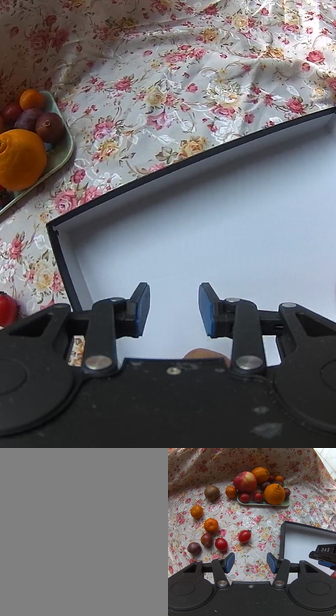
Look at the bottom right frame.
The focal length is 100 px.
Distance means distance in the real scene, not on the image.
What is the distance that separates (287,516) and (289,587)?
28.6cm

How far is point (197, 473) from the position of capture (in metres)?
0.29

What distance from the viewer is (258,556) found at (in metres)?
0.26

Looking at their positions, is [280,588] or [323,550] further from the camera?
[323,550]

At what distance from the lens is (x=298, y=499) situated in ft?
1.11

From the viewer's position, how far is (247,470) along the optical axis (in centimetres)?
32.7

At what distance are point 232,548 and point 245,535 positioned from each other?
0.176ft

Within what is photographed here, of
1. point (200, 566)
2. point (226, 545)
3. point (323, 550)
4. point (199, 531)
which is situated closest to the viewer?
point (200, 566)

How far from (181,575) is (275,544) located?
0.826 feet

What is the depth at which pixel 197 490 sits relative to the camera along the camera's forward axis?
319 mm

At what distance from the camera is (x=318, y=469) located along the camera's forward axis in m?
0.31

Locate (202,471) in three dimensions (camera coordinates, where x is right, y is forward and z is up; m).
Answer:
(-0.191, 0.279, 0.234)

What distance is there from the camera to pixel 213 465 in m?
0.28

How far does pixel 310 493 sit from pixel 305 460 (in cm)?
15.7

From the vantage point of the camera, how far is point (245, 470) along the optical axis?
327 millimetres

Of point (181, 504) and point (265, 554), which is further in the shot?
point (181, 504)

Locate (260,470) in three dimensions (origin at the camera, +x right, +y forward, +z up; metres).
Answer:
(0.030, 0.284, 0.210)

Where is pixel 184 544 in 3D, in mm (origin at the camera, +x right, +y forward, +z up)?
(-215, 252, -39)

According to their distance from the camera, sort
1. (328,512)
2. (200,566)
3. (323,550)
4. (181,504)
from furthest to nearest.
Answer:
(328,512) > (181,504) > (323,550) > (200,566)

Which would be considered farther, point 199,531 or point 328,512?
point 328,512

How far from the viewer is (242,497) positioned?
0.947 ft

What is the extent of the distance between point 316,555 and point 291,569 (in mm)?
88

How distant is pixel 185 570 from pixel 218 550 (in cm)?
19.2
